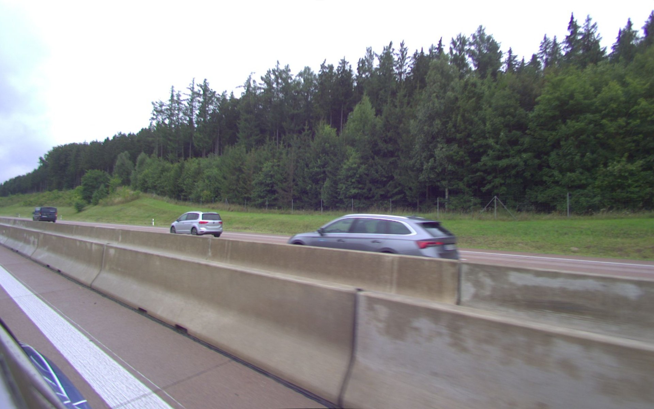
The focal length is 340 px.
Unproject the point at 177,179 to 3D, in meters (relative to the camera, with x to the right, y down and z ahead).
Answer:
(-33.16, -5.29, 77.87)

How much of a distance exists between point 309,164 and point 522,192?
26.9m

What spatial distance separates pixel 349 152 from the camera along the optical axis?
1706 inches

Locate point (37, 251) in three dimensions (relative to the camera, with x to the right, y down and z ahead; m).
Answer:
(-8.49, 1.40, 10.14)

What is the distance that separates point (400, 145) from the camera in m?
38.5

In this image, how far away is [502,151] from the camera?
30560 mm

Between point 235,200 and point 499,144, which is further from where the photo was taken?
point 235,200

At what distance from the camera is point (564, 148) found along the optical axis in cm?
2645

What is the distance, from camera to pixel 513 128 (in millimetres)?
31594

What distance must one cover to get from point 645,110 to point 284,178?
134ft

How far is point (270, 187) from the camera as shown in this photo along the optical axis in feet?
170

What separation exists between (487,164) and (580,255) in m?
29.6

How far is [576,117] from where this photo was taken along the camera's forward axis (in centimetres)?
2704

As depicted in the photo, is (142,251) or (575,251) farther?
(142,251)

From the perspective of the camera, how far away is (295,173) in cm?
5355

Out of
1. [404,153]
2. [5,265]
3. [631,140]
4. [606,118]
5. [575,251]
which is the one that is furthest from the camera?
[404,153]

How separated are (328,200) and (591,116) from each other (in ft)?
87.8

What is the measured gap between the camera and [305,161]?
49.1m

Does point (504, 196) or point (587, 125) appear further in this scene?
point (504, 196)

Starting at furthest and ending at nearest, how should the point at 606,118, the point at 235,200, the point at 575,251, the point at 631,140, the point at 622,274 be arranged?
the point at 235,200 → the point at 631,140 → the point at 606,118 → the point at 575,251 → the point at 622,274

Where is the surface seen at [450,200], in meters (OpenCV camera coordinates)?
(13.04, -0.32, 34.52)

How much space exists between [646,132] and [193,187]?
65476 mm

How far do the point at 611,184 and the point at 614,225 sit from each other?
6488 millimetres
